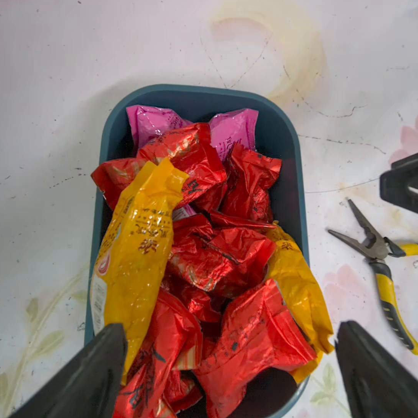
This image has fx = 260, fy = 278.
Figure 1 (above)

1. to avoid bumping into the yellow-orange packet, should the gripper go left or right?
right
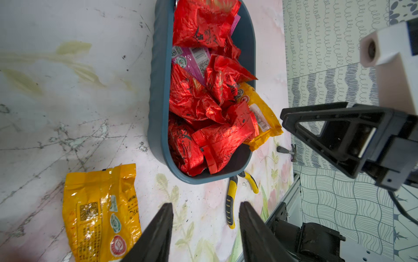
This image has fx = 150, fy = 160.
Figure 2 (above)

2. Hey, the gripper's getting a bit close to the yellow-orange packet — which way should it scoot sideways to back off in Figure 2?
right
